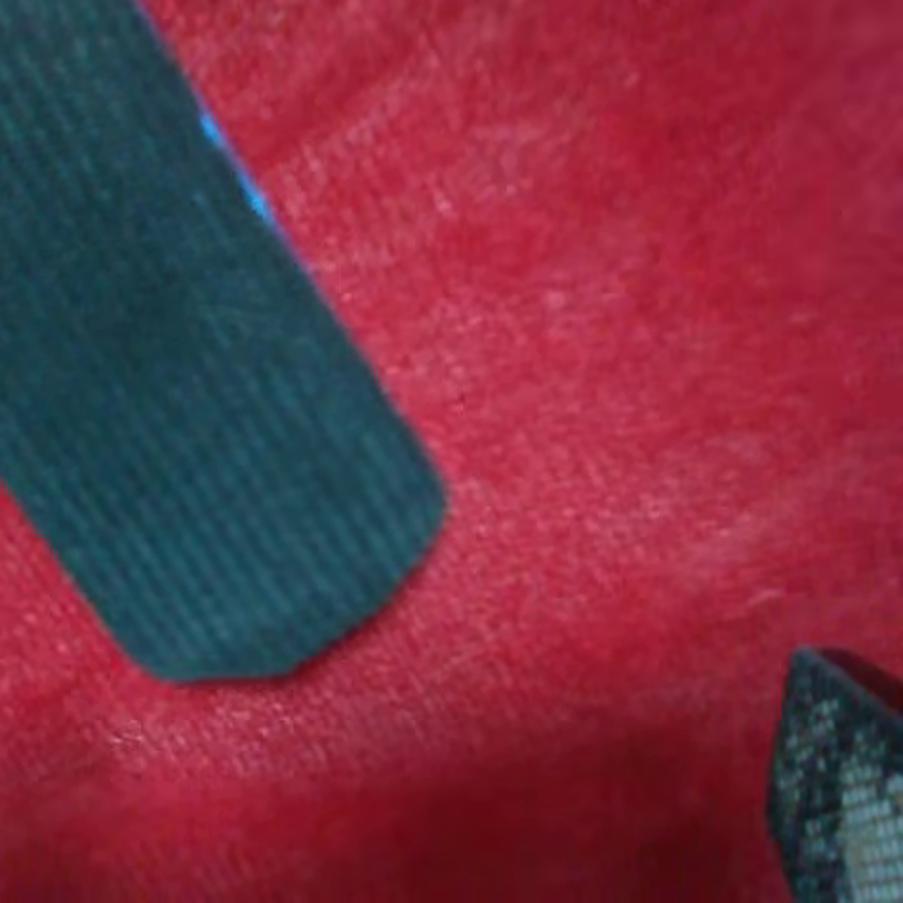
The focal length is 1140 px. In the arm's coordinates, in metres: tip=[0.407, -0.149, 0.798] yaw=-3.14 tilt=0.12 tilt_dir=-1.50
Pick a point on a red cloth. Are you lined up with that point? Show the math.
Red cloth: pixel (595, 218)
Where the gripper would land: (322, 576)
Gap right in the picture ≈ 0.042 m
Gap up in the picture ≈ 0.048 m
Picture right, in the arm's axes = (cos(yaw), sin(yaw)) = (cos(-3.14), sin(-3.14)) = (-1.000, -0.002)
Picture up, in the arm's axes = (-sin(yaw), cos(yaw)) = (0.002, -1.000)
Move = gap right * picture right + gap up * picture up = 0.042 * (-1.000, -0.002) + 0.048 * (0.002, -1.000) = (-0.042, -0.048) m
Goal = tip + move = (0.407, -0.149) + (-0.042, -0.048) = (0.365, -0.197) m
Distance to move = sqrt((-0.042)^2 + (-0.048)^2) = 0.064 m
Lined up (within 0.02 m)? 0.064 >= 0.02, so no
